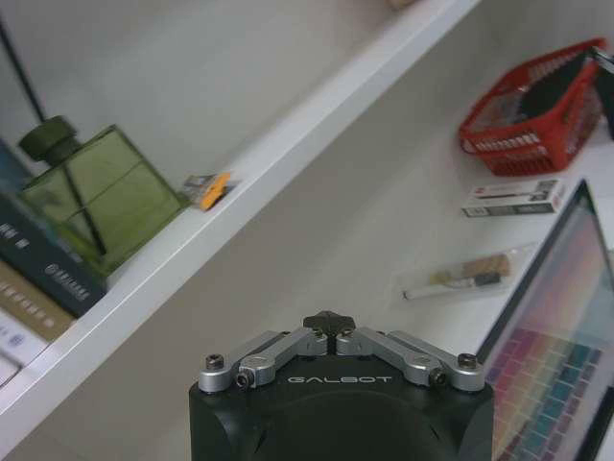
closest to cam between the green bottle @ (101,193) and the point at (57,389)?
The point at (57,389)

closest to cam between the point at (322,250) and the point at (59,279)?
The point at (59,279)

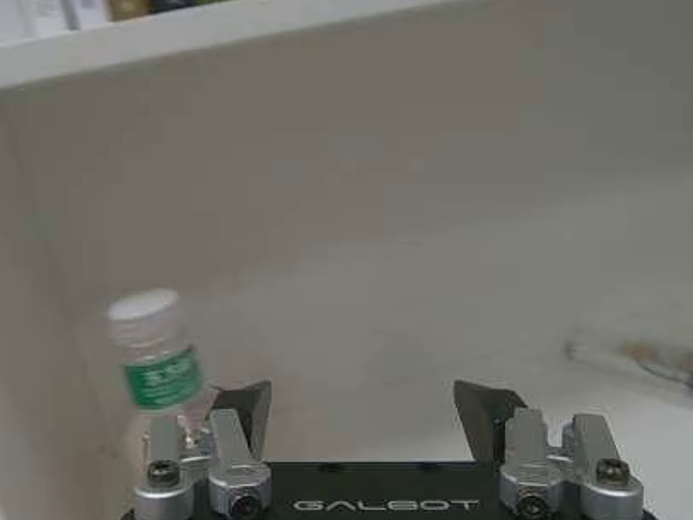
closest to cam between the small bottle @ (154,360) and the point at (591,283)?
The small bottle @ (154,360)

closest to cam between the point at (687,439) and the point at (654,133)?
The point at (687,439)

